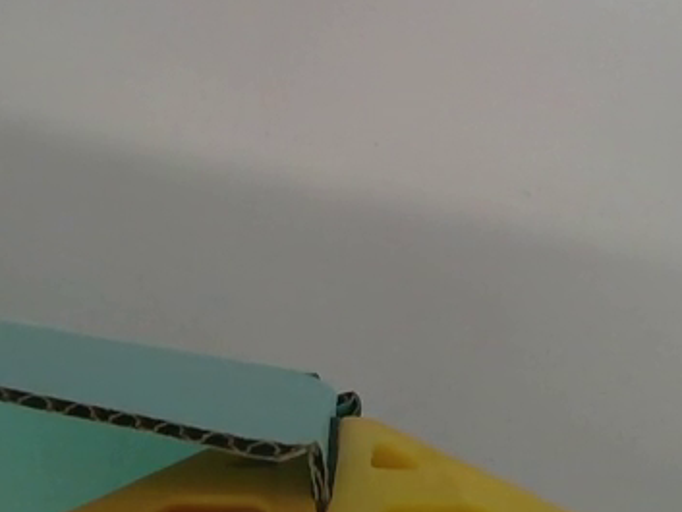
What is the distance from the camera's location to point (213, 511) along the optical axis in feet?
0.24

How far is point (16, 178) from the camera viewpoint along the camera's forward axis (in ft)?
0.81

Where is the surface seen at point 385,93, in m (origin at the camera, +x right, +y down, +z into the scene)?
(0.015, -0.055, 0.254)

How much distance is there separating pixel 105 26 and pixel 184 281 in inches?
4.29

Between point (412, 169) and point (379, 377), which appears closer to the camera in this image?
point (379, 377)

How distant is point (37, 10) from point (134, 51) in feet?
0.15

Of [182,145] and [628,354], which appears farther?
[182,145]

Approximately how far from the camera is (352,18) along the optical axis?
268 mm

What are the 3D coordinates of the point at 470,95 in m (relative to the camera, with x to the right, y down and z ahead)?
(0.044, -0.054, 0.252)

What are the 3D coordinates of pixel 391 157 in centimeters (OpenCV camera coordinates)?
(1.6, -3.2, 24.4)

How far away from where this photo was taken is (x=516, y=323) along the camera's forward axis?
220mm

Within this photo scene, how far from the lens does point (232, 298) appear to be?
22.6cm

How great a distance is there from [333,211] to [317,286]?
25 mm

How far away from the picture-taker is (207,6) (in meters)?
0.27

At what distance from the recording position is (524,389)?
21.3 cm

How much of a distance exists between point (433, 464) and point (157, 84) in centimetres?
20.9

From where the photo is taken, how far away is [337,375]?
8.49 inches

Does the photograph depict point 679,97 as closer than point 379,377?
No

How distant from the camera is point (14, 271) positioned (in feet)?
0.76

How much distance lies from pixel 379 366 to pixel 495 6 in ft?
0.46
